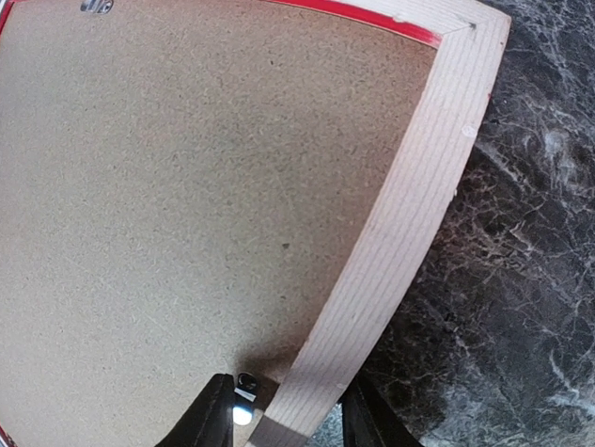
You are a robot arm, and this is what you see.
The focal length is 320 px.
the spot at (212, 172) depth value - 9.9 cm
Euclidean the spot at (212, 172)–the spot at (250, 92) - 2.8 cm
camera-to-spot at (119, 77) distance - 10.8 cm
